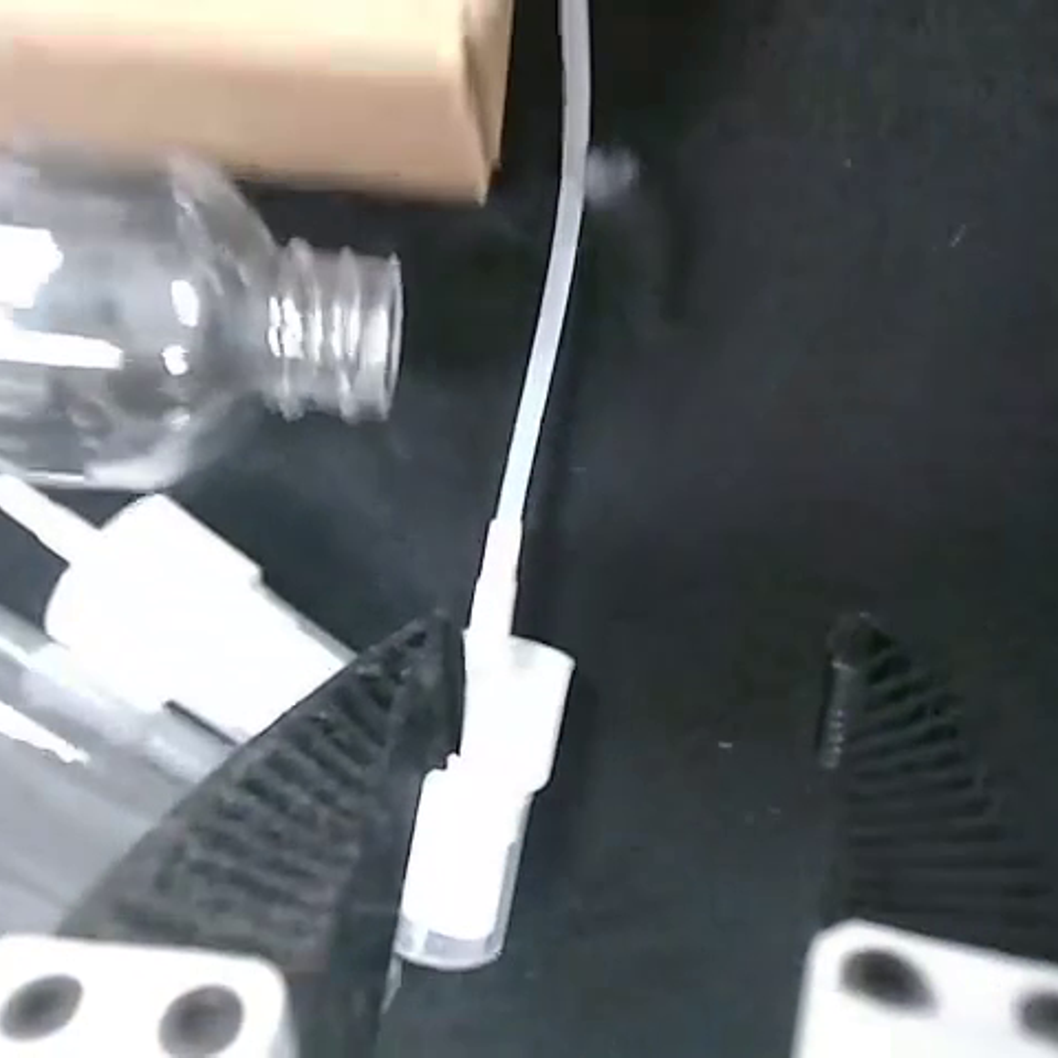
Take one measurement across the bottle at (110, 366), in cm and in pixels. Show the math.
Physical span ≈ 3.6 cm
Edges: (102, 485), (124, 164)
Span in pixels = sqrt((124 - 102)^2 + (485 - 164)^2) = 322 px
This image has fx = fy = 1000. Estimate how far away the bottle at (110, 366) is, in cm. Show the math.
Distance = focal length * physical span / span in pixels = 1000 * 3.6 / 322 = 11.2 cm
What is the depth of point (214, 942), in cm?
8.4
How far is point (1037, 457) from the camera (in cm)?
13.4
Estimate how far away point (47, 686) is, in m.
0.135
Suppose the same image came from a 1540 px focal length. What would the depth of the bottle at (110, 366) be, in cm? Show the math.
Distance = focal length * physical span / span in pixels = 1540 * 3.6 / 322 = 17.2 cm
